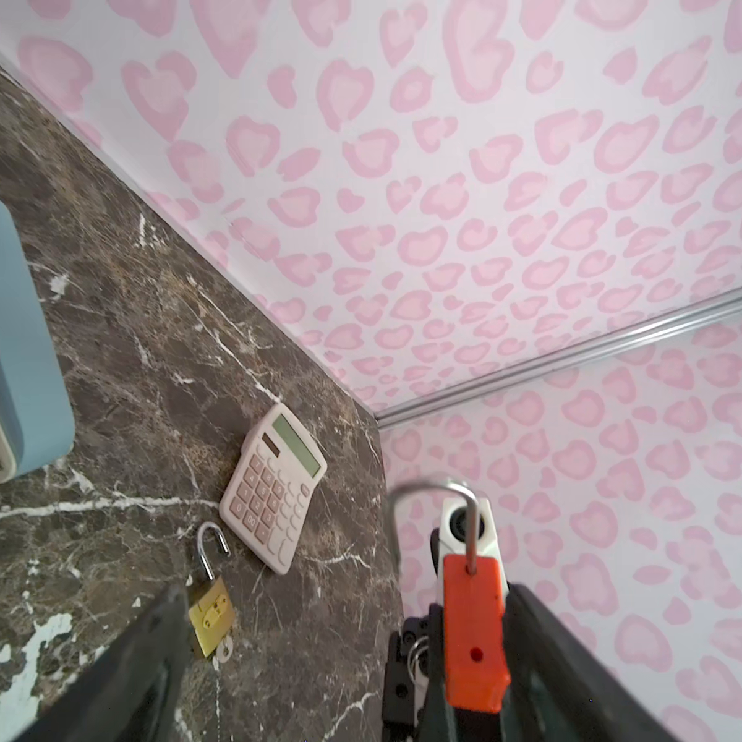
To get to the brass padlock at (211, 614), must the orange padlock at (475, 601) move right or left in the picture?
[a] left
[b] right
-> [a]
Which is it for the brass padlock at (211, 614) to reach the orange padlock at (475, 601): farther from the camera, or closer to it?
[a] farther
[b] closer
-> [b]
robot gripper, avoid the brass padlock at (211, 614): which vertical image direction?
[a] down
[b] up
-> [b]
